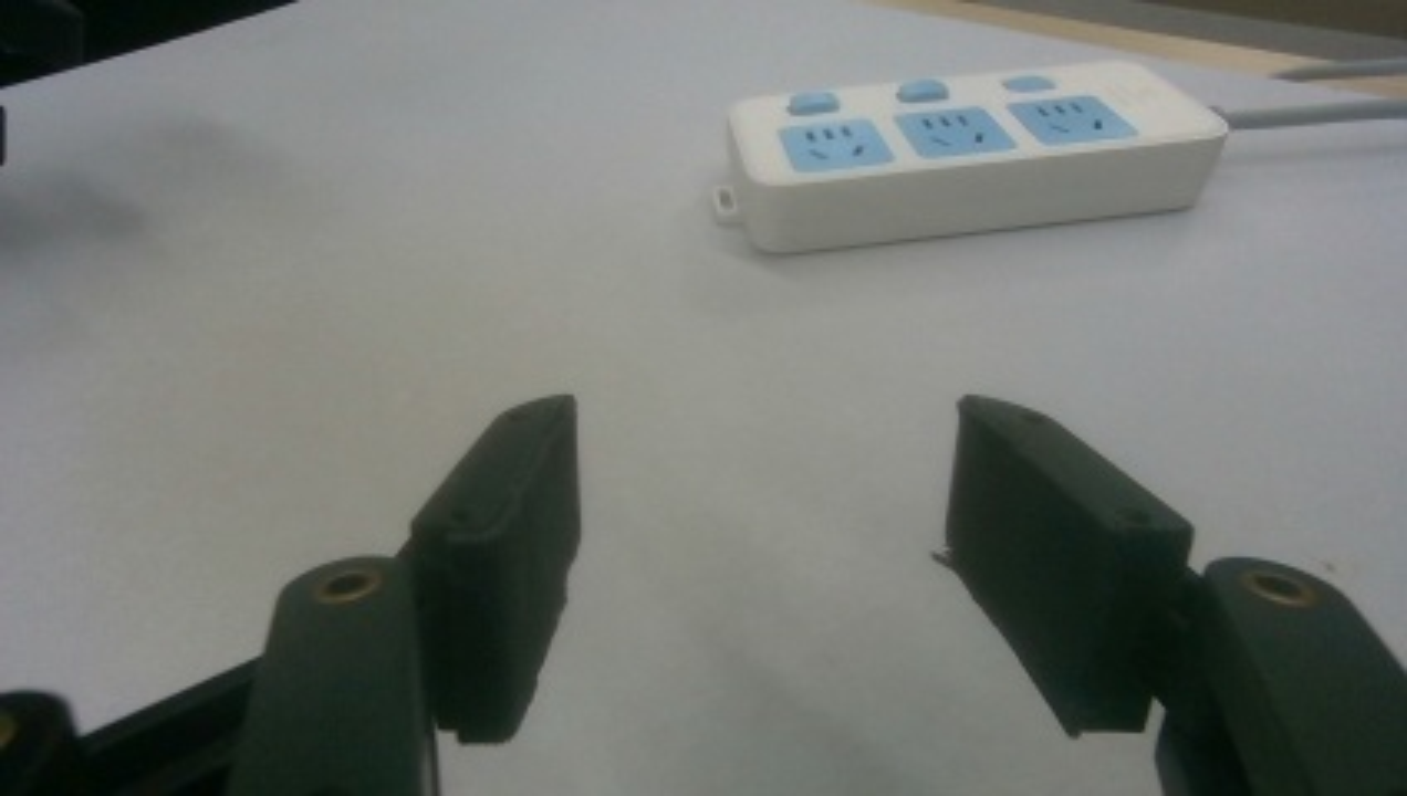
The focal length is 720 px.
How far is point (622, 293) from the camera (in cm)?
24.7
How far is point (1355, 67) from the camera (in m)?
0.331
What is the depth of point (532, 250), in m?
0.269
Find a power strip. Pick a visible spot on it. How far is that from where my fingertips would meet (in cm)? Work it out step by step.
Where the fingertips would meet: pixel (759, 439), depth ≈ 11.2 cm
Power strip: pixel (970, 150), depth ≈ 24.0 cm
Forward = object depth − fingertip depth = 24.0 − 11.2 = 12.8 cm
Right of the fingertips ≈ 8.1 cm
Down from the fingertips ≈ -8.9 cm
Straight-line distance = √(forward² + right² + down²) = √(12.8² + 8.1² + (-8.9)²) = 17.6 cm
